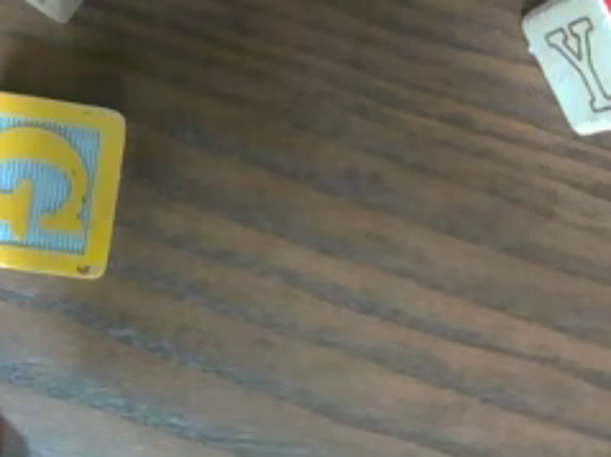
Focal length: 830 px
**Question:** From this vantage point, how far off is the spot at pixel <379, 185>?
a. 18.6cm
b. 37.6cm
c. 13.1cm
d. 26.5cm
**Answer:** a.

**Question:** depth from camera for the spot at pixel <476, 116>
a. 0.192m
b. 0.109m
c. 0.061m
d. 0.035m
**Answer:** a.

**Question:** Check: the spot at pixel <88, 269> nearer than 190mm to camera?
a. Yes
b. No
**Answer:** a.

